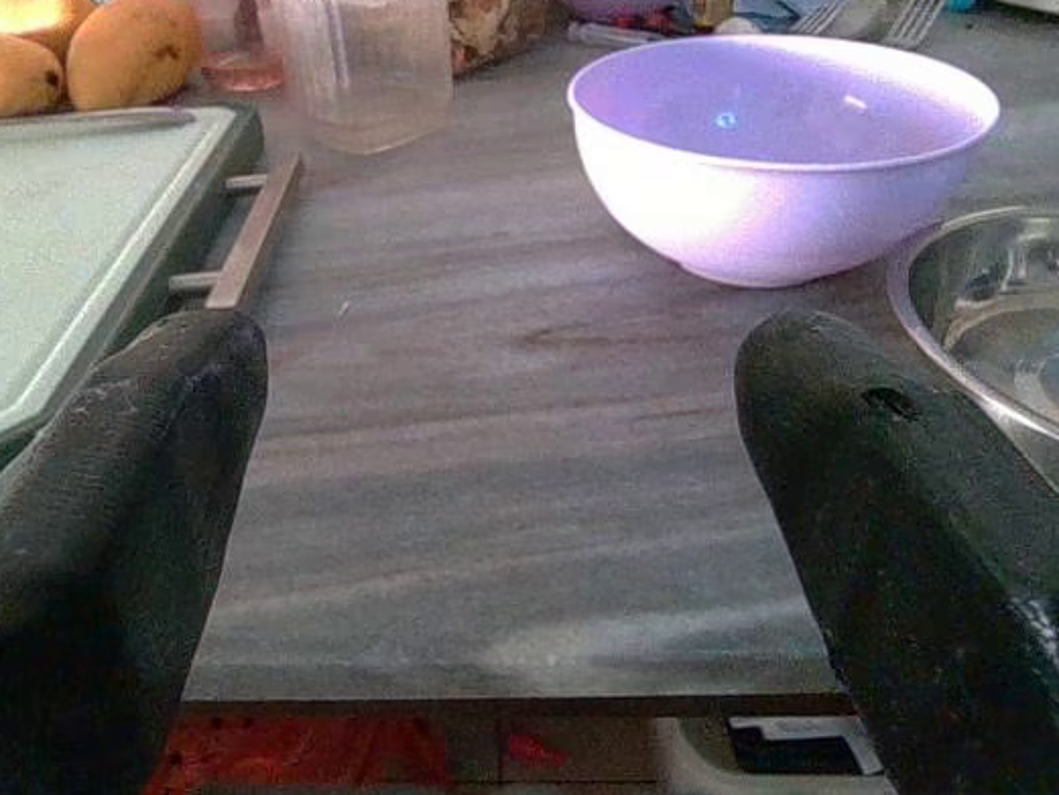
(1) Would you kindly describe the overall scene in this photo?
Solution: Two dark gripper fingers reach over a grey, streaked countertop. A light purple bowl sits towards the back right beside a shiny metal basin, and a pale board or lid with a metal handle is on the left. Yellowish-orange fruit, a clear container and some forks are visible along the back.
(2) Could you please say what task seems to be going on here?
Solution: Possibly a kitchen task, but nothing is being gripped yet.
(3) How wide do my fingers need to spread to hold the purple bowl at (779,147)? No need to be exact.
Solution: roughly 11 cm
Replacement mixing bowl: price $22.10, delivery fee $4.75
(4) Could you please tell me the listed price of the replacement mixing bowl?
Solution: $22.10
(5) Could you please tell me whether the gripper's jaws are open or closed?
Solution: They are open.
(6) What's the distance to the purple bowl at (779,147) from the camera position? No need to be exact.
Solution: roughly 32 cm
